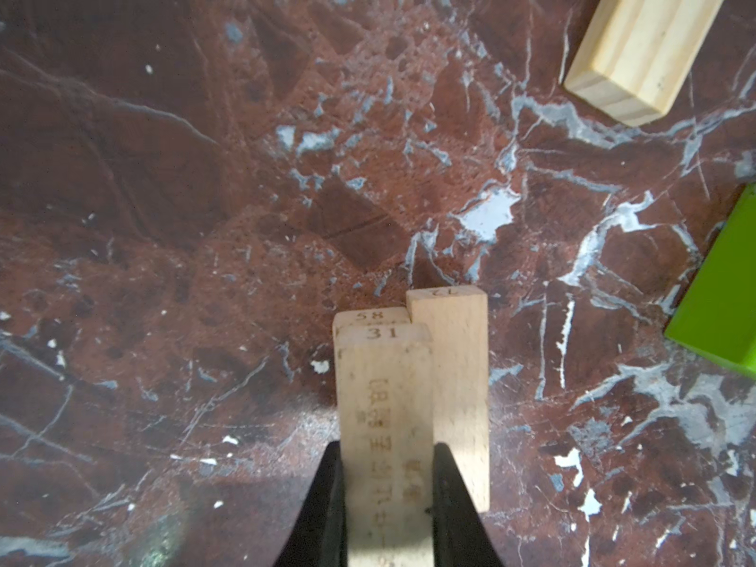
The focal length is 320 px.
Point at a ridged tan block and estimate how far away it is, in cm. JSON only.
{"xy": [641, 42], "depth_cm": 9.2}
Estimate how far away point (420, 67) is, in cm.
10.1
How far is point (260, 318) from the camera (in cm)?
11.0
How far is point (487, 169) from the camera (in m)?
0.11
